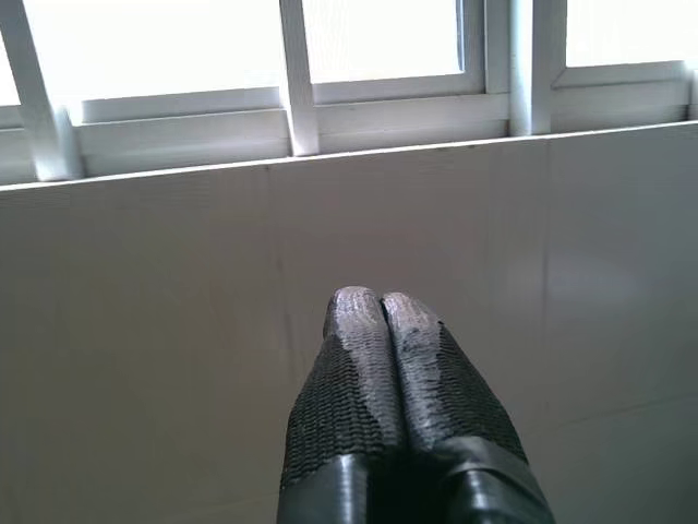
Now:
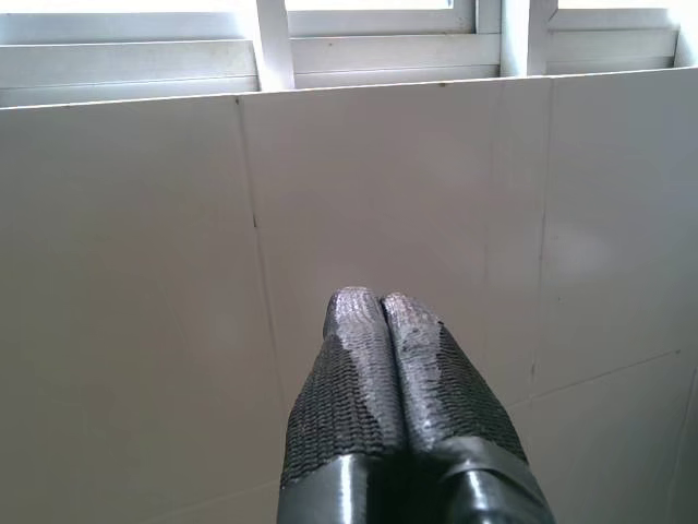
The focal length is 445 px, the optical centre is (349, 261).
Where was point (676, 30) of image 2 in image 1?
[689, 81]
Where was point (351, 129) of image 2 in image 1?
[363, 187]
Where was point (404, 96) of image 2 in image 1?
[409, 159]
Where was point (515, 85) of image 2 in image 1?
[512, 146]
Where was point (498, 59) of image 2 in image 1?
[508, 115]
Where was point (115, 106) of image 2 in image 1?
[172, 175]
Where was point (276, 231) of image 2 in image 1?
[299, 273]
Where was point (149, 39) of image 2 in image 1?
[203, 112]
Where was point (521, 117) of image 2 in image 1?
[520, 173]
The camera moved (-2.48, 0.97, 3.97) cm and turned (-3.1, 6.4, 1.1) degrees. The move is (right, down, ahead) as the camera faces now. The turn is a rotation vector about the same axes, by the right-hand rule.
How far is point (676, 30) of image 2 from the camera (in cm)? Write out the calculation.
In image 1: (689, 81)
Lens distortion: small
With the camera's turn undone = (689, 81) rotated by (3.1, -6.4, -1.1) degrees = (619, 61)
Disparity in x = 619 - 676 = -57 px
Pixels from centre = 619 - 349 = 270 px
Depth = (focal length * move right - pixels from centre * move ahead) / disparity = (445 * (-2.48) - 270 * 3.97) / (-57) = (-1103.6 - 1071.9) / (-57) = -2175.5 / (-57) = 38.2 cm
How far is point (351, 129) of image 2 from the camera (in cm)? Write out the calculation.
In image 1: (363, 187)
Lens distortion: small
With the camera's turn undone = (363, 187) rotated by (3.1, -6.4, -1.1) degrees = (311, 162)
Disparity in x = 311 - 351 = -40 px
Pixels from centre = 311 - 349 = -38 px
Depth = (focal length * move right - pixels from centre * move ahead) / disparity = (445 * (-2.48) - (-38) * 3.97) / (-40) = (-1103.6 - (-150.86)) / (-40) = -952.74 / (-40) = 23.8 cm
